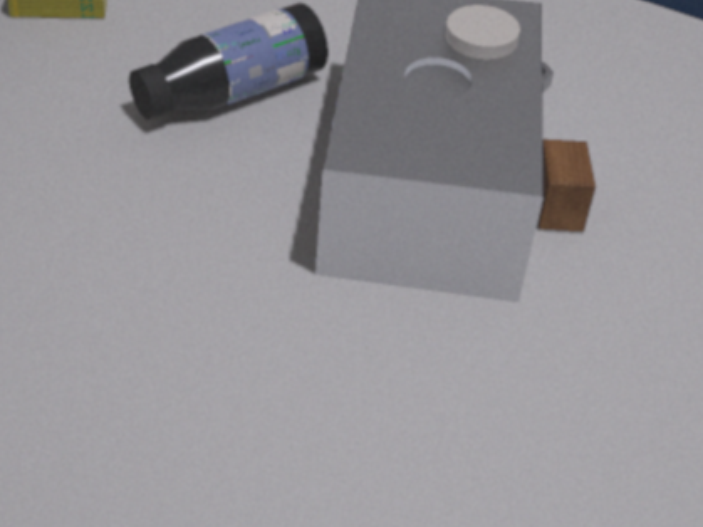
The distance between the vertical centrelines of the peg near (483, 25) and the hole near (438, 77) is 0.046 meters.
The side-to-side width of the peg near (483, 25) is 0.039 meters.
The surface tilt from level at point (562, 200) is 90°.
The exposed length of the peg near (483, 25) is 0.009 meters.
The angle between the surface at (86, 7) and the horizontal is 90°.
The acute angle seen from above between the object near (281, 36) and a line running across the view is 35°.
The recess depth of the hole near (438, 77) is 0.004 meters.
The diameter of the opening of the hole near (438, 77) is 0.035 meters.
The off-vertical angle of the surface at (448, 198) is 0°.
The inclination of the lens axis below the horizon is 45°.
